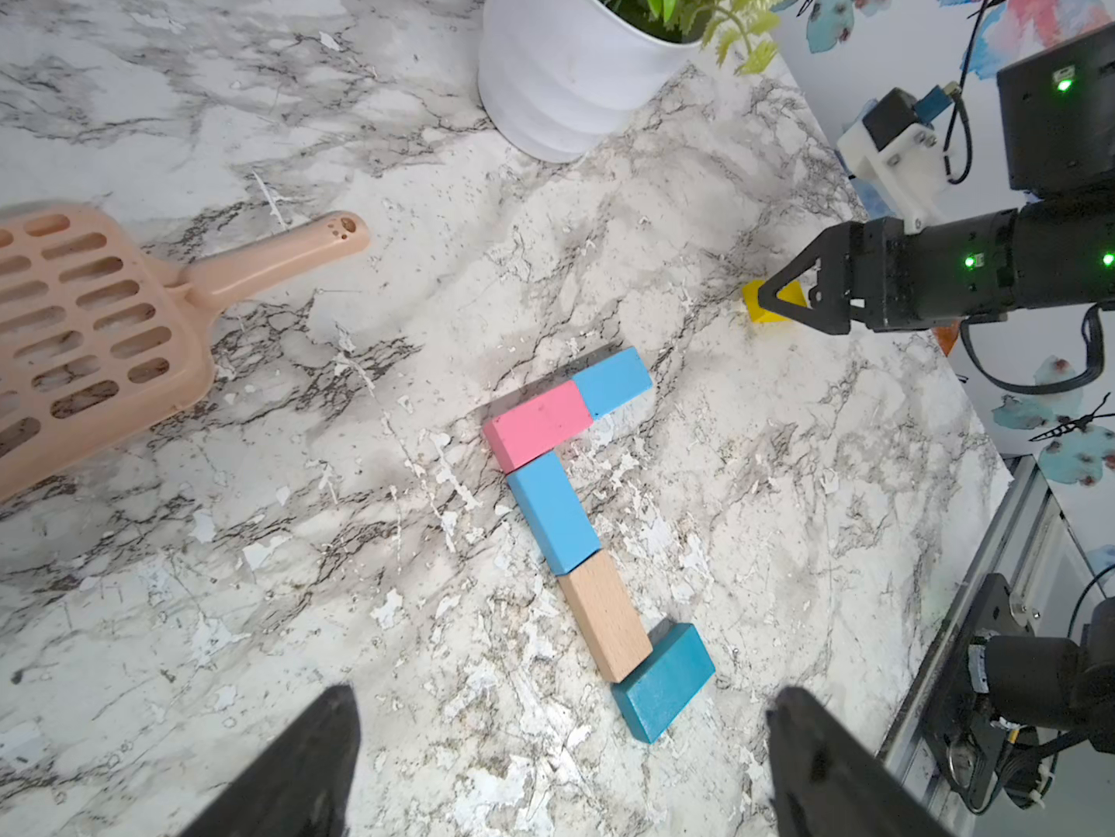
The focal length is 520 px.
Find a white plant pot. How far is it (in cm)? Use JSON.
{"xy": [572, 66], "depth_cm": 29.2}
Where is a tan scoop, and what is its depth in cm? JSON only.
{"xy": [23, 341], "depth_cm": 19.1}
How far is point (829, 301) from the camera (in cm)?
33.7
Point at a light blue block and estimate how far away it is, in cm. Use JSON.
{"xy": [613, 380], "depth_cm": 33.0}
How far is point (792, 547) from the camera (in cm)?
38.9
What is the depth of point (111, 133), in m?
0.245
